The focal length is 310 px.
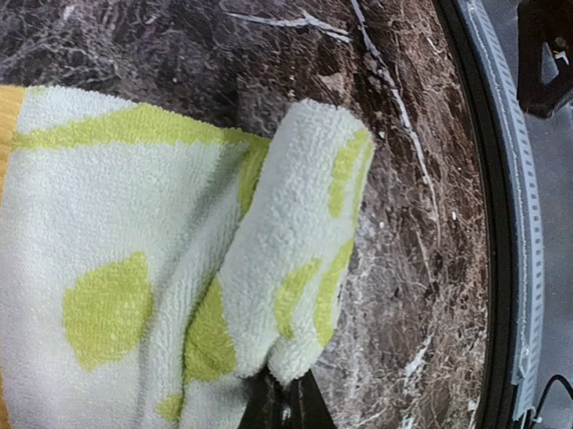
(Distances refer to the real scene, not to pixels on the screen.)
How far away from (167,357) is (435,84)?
0.217 m

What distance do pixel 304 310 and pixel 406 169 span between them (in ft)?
0.371

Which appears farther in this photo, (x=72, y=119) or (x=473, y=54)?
(x=473, y=54)

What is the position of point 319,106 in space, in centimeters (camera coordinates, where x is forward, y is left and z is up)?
(7.0, -1.0, 2.6)

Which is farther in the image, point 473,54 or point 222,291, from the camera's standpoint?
point 473,54

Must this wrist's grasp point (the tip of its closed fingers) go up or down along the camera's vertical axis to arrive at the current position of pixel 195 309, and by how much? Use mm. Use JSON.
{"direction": "up", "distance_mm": 25}

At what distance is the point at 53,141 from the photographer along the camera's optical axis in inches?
2.66

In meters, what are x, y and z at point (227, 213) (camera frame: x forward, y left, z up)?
(0.096, 0.016, 0.001)

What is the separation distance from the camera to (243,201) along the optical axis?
0.096m

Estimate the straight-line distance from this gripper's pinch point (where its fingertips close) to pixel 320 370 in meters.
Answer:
0.035

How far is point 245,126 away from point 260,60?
3.5 cm

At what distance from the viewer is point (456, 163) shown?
176 millimetres

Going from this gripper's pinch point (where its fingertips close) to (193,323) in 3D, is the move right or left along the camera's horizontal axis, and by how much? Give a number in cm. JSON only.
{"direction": "left", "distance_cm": 2.7}

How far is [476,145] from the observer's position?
0.191 meters

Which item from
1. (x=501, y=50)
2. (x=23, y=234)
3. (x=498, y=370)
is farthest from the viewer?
(x=501, y=50)

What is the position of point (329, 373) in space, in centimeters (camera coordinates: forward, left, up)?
(12.3, -2.2, -7.0)

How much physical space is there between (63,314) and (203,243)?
0.049 meters

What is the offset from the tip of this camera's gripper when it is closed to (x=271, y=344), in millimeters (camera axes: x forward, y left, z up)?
(-18, 4, 21)

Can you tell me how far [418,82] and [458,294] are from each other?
0.448ft

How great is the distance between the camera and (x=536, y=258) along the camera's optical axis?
218 millimetres

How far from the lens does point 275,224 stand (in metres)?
0.071

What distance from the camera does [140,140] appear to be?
81 mm

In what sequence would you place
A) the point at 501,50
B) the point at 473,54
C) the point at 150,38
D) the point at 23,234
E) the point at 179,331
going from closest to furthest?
the point at 23,234, the point at 179,331, the point at 150,38, the point at 473,54, the point at 501,50

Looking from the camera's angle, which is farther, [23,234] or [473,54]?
[473,54]

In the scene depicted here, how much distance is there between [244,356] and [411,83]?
0.177 metres

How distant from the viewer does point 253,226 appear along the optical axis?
7.3 cm

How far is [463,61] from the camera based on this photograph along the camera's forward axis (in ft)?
0.676
